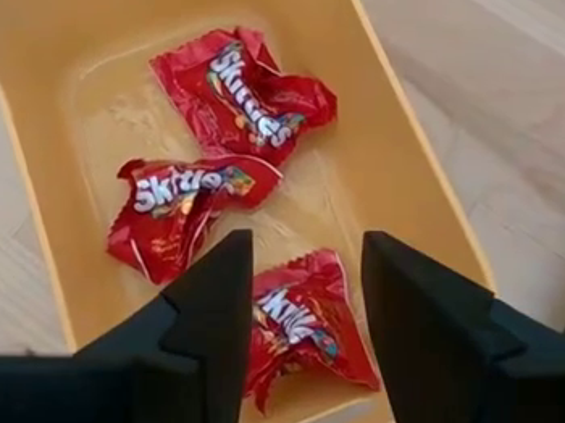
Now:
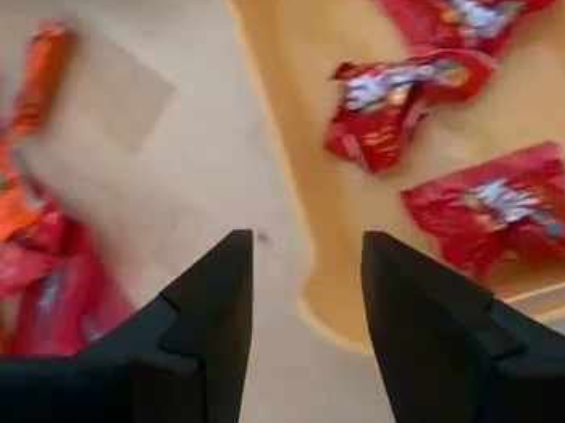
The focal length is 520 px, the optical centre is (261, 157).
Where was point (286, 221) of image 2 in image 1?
[59, 334]
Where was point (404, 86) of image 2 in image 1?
[191, 194]
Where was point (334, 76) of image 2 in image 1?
[120, 174]
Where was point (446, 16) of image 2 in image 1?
[236, 121]
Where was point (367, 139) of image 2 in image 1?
[153, 246]
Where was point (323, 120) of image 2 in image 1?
[107, 220]
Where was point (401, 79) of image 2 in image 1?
[188, 187]
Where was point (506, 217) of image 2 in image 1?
[289, 336]
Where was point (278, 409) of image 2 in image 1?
out of view
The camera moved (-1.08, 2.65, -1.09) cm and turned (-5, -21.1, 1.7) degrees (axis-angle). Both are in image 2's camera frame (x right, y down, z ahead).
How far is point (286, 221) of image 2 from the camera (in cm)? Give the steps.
Match in image 1: (59, 334)
Lens distortion: small
Without the rotation = (59, 334) rotated by (5, 21.1, -1.7) degrees = (266, 277)
Disparity in y = 277 − 221 = 56 px
Pixels from centre = 277 − 157 = 120 px
Depth = (focal length × move down − pixels from centre × move ahead) / disparity = (520 × 2.65 − 120 × (-1.09)) / 56 = (1378 − (-130.8)) / 56 = 1508.8 / 56 = 26.9 cm
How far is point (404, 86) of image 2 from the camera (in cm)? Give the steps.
Match in image 1: (191, 194)
Lens distortion: small
Without the rotation = (191, 194) rotated by (5, 21.1, -1.7) degrees = (386, 148)
Disparity in y = 148 − 86 = 62 px
Pixels from centre = 148 − 157 = -9 px
Depth = (focal length × move down − pixels from centre × move ahead) / disparity = (520 × 2.65 − (-9) × (-1.09)) / 62 = (1378 − 9.81) / 62 = 1368.19 / 62 = 22.1 cm
